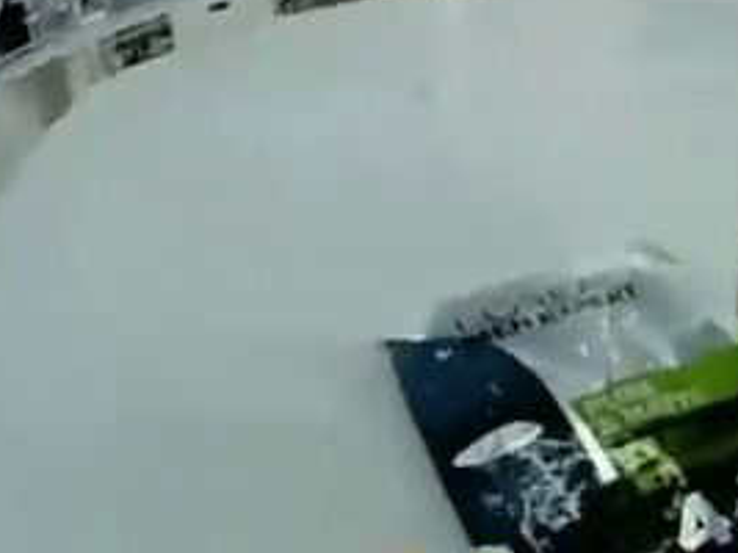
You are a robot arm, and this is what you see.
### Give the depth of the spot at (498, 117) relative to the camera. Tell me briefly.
Maybe 362 mm.

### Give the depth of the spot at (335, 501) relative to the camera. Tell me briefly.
Maybe 158 mm.

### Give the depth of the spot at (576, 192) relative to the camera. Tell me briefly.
Maybe 268 mm.

